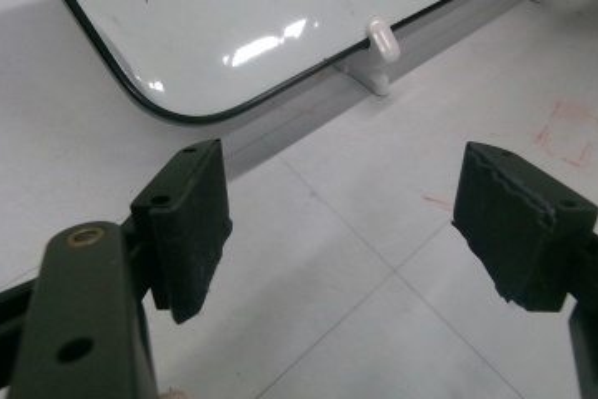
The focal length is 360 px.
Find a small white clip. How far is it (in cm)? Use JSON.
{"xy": [362, 64], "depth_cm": 19.8}
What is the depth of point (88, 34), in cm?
12.7
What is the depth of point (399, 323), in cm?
13.8
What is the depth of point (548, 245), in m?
0.08
